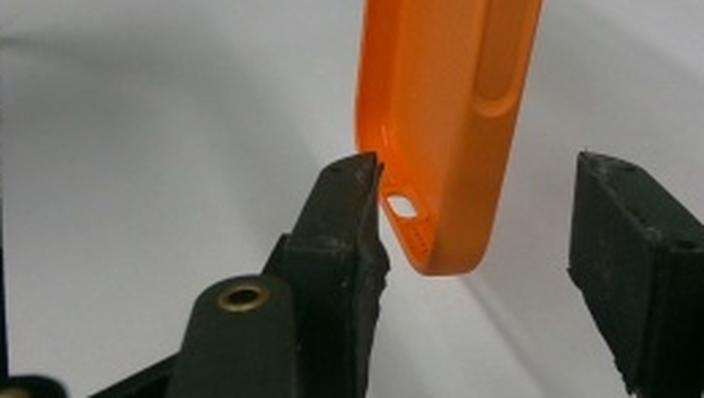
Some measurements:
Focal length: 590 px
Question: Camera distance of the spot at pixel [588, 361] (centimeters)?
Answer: approximately 15.7 centimeters

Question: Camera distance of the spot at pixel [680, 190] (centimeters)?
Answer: approximately 18.3 centimeters

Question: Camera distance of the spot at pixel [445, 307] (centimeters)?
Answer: approximately 17.9 centimeters

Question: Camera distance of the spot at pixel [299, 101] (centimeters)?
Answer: approximately 25.8 centimeters

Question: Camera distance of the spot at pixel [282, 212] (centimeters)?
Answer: approximately 21.9 centimeters

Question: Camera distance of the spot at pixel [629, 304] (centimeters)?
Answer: approximately 7.3 centimeters

